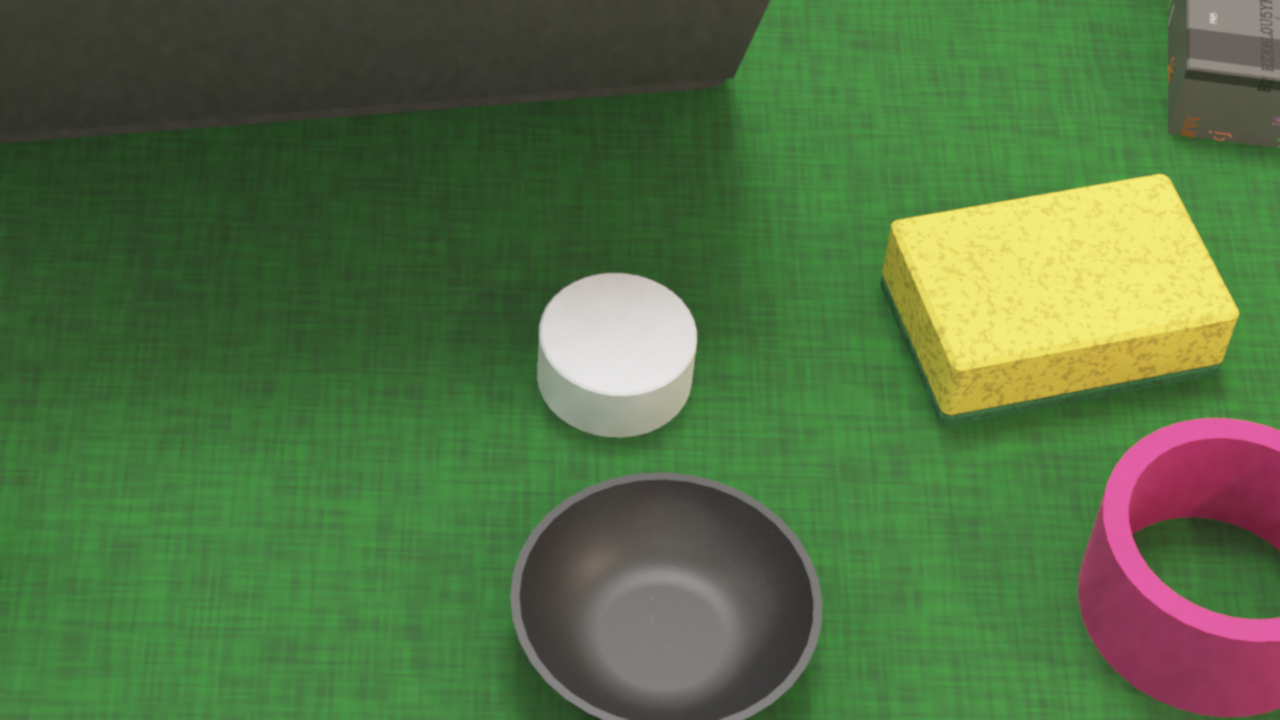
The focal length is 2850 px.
Not the pixel distance, the real one: how far is the surface at 39,658 from the sponge at 1056,299, in cm? Tell me briefly.
=> Roughly 38.7cm.
The sponge at 1056,299 closer than 60cm to the lens?
=> No
How far is it from the bowl at 666,600 over to the cylinder at 616,354, in cm? Answer in a sentence.
=> It comes to 9.6cm.
Estimate how far from the lens the surface at 607,428 is. (Unit: cm) Answer in a sentence.
=> I'd say 103.9cm.
The surface at 1183,14 and the surface at 200,549: distance, in cm? Tell me briefly.
=> Just about 45.5cm.
Distance of the surface at 39,658 from the lens, in cm? Tell me briefly.
=> Approximately 97.0cm.
